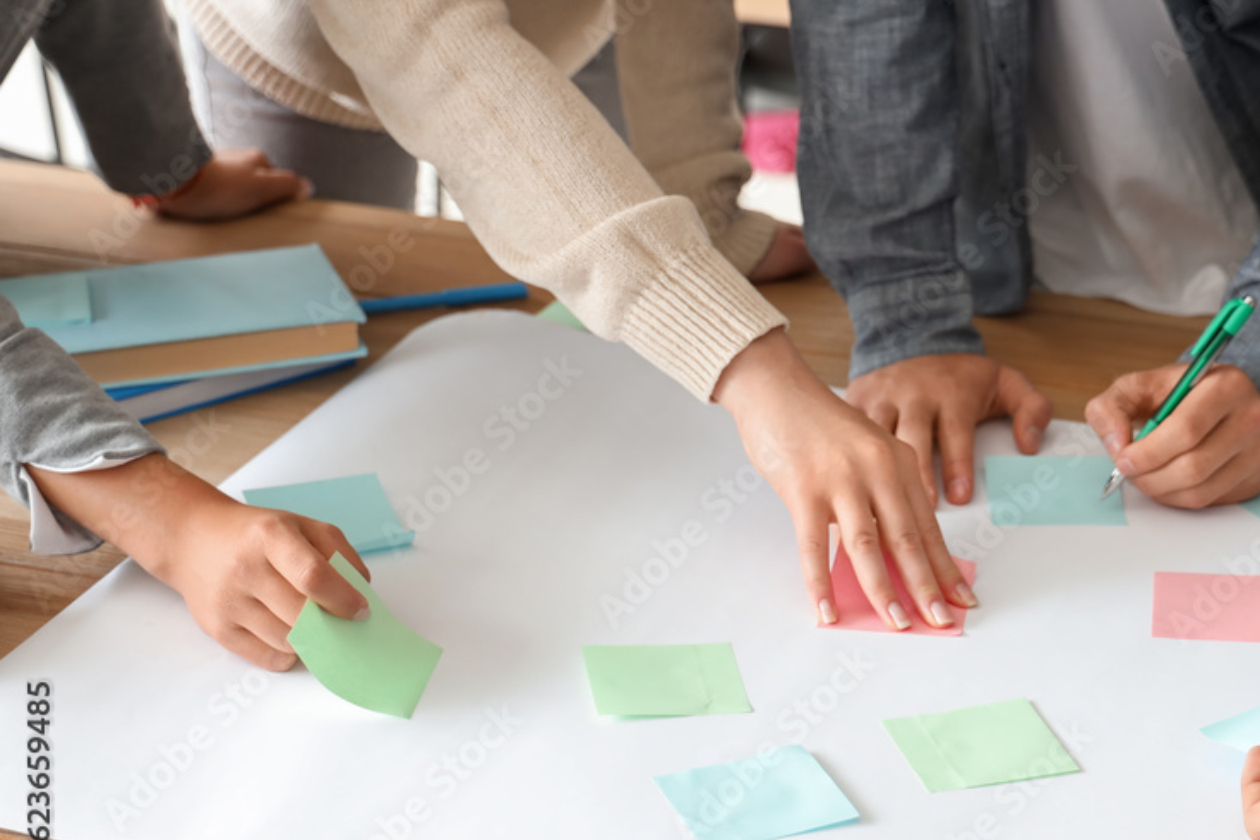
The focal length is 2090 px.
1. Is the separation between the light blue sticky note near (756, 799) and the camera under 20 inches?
No
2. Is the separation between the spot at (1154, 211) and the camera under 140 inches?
Yes
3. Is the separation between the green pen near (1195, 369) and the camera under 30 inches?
No
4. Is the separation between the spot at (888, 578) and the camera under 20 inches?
No
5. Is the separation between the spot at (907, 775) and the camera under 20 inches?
No
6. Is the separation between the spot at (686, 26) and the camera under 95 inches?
Yes
